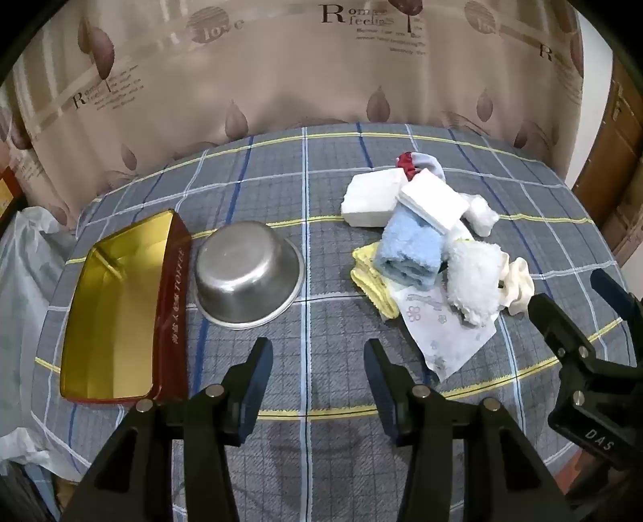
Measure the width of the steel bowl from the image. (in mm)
~109 mm
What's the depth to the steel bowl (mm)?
~212 mm
